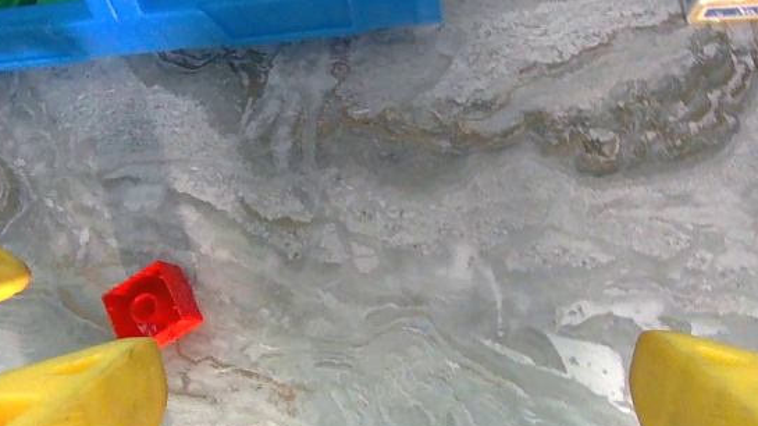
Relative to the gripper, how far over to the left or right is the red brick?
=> Left by 111 millimetres.
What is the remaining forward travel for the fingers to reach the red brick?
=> 127 millimetres.
